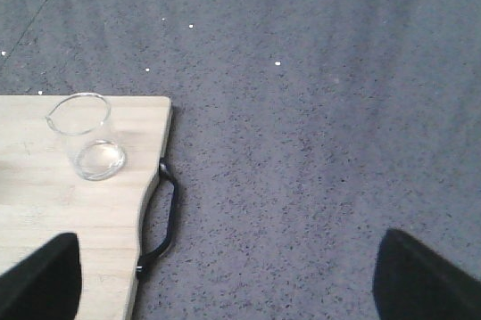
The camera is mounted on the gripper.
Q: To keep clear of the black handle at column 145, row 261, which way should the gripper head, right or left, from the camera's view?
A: Right.
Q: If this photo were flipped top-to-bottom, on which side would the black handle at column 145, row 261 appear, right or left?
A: Left.
